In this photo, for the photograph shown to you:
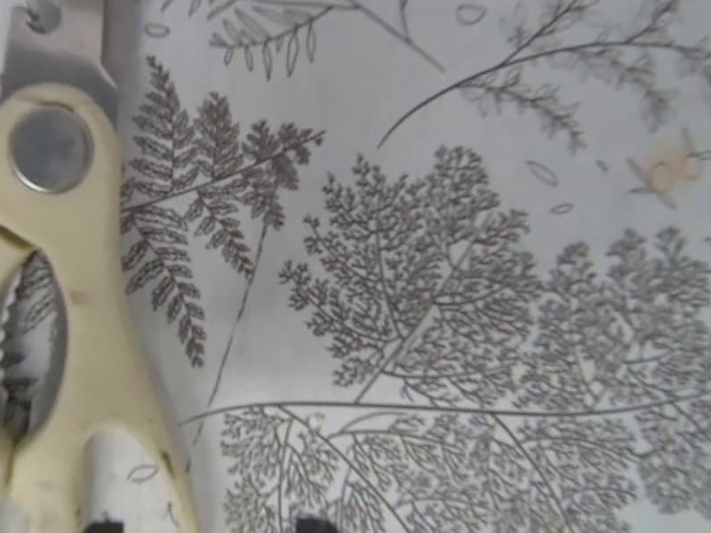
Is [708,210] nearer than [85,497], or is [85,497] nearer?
[85,497]

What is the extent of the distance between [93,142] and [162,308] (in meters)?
0.036

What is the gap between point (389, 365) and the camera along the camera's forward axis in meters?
0.145

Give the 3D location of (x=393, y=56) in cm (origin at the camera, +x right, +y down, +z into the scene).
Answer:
(0.7, -4.4, 13.6)

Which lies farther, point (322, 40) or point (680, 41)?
point (680, 41)

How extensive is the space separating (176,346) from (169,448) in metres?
0.019

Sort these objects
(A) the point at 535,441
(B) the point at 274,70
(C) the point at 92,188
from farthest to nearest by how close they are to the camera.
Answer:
(A) the point at 535,441
(B) the point at 274,70
(C) the point at 92,188

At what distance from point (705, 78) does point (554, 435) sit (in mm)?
90

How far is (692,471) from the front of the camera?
0.184 meters

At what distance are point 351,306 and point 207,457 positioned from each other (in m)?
0.044

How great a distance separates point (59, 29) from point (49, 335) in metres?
0.057

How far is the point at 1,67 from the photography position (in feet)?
0.336

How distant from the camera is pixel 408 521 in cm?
15.2

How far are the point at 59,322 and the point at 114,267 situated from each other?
0.015 metres

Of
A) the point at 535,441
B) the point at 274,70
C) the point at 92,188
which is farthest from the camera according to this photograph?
the point at 535,441

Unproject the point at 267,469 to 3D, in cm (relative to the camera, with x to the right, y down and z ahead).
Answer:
(-2.1, 4.2, 13.6)

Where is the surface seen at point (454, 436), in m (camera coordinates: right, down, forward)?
(0.021, 0.037, 0.155)

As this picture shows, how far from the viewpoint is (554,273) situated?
0.160 m

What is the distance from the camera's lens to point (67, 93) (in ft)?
0.328

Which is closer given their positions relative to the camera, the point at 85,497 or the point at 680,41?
the point at 85,497

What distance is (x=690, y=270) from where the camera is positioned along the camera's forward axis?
17.6 centimetres

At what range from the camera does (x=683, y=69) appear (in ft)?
0.550

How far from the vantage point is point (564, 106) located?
0.510 ft
